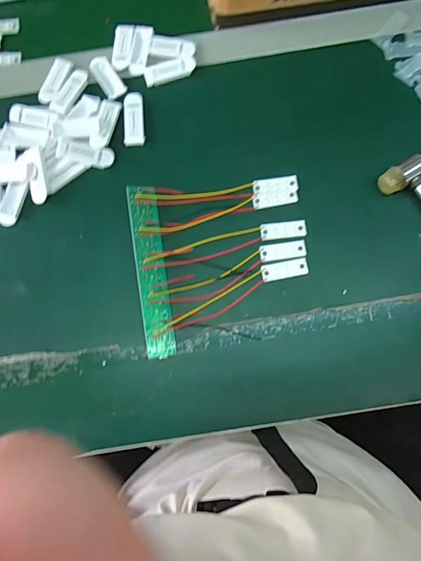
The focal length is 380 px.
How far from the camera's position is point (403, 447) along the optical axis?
0.469 metres

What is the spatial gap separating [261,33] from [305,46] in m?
0.054

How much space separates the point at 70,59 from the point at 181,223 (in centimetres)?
23.7

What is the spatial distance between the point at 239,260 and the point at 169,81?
223mm

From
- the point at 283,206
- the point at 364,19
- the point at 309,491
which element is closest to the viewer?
the point at 309,491

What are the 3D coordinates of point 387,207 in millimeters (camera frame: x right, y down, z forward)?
(187, -76, 397)

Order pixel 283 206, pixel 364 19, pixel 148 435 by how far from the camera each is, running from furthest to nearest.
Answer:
pixel 364 19, pixel 283 206, pixel 148 435

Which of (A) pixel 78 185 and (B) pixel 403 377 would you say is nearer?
(B) pixel 403 377

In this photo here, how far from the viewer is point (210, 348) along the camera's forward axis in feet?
1.236

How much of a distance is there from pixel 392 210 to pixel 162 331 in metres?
0.269

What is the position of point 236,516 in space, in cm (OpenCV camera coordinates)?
(1.9, 17.7, 28.2)

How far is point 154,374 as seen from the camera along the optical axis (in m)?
0.372

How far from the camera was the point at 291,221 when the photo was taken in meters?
0.396

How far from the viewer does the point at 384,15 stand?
435 millimetres

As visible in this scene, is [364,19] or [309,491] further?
[364,19]

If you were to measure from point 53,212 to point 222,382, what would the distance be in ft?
0.827

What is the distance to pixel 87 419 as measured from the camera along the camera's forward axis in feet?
1.196

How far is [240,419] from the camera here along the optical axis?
365 millimetres

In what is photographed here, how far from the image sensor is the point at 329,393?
36.7 cm

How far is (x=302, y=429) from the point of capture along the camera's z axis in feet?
1.438

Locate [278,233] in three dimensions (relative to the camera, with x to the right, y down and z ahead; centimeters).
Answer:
(7.1, -4.9, 39.4)

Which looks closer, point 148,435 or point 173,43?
point 148,435

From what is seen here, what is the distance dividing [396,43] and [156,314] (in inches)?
15.78
